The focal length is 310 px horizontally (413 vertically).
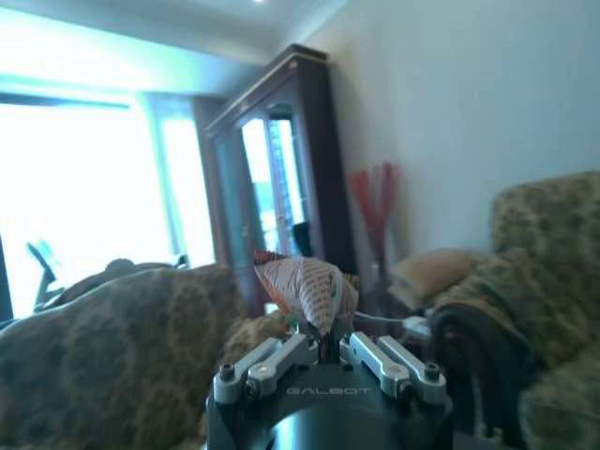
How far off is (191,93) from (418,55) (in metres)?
2.55

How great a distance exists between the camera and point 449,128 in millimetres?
2064

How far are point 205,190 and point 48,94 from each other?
1.64m

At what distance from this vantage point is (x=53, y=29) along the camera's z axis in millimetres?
2167

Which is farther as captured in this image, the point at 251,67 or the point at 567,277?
the point at 251,67

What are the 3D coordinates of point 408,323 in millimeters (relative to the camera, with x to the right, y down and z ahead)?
(554, 366, 1612)

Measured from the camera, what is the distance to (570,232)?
1.42 meters

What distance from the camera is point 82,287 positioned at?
127.4cm

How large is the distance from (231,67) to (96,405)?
264.8 cm

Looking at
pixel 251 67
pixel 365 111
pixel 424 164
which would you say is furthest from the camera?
pixel 251 67

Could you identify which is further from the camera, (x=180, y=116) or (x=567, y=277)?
(x=180, y=116)

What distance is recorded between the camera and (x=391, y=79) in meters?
2.32

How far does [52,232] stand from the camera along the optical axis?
283.4cm

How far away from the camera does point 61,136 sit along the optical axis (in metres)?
2.96

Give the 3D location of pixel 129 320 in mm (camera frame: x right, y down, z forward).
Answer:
(-715, 273, 1251)

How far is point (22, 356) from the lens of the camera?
1010 millimetres

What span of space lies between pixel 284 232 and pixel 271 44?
1.61 m

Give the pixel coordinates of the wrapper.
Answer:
[305,289]
